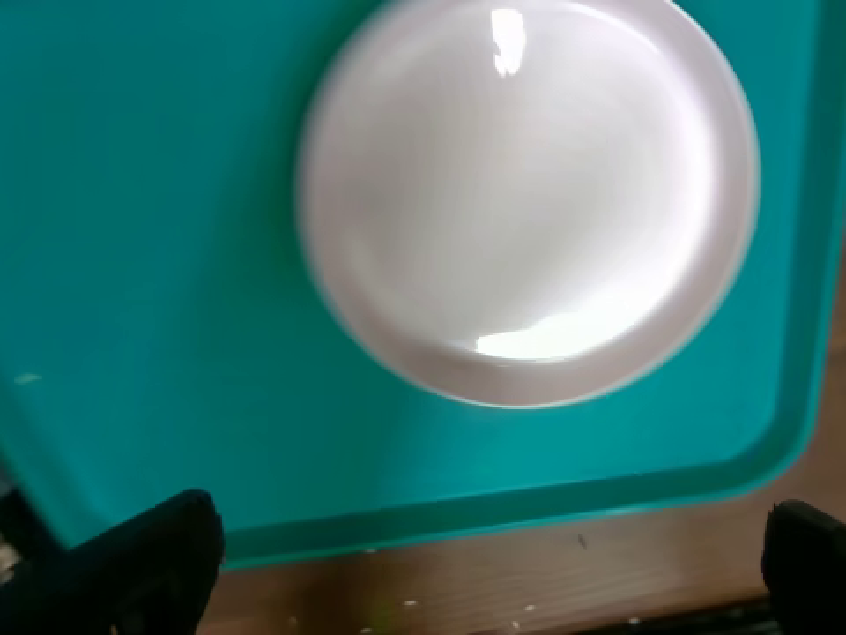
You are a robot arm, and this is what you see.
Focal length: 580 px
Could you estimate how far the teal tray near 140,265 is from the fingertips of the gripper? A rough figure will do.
about 0.23m
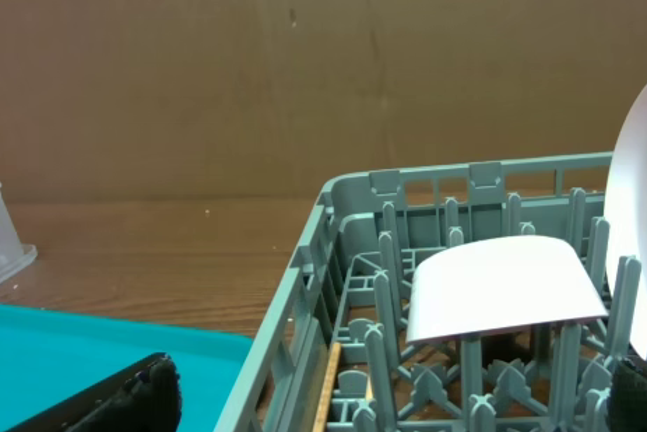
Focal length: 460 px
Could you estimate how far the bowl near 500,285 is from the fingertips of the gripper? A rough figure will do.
about 0.16m
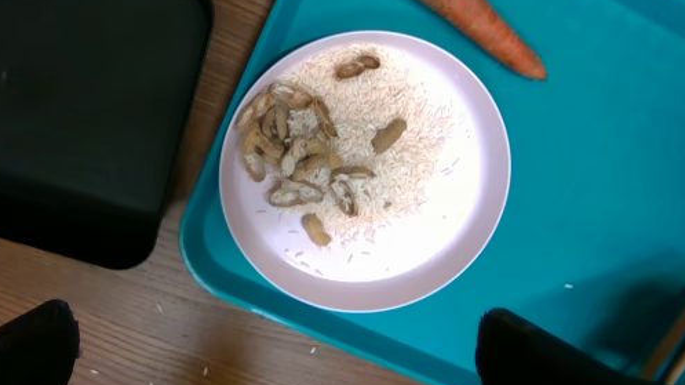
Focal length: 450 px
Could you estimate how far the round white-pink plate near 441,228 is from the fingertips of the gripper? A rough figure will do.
about 0.24m
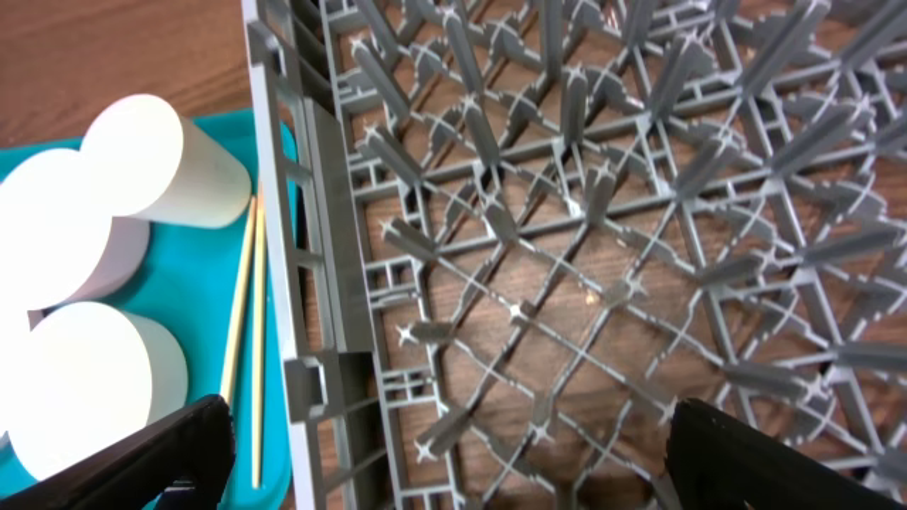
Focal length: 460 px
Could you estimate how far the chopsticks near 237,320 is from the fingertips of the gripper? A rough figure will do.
about 0.28m
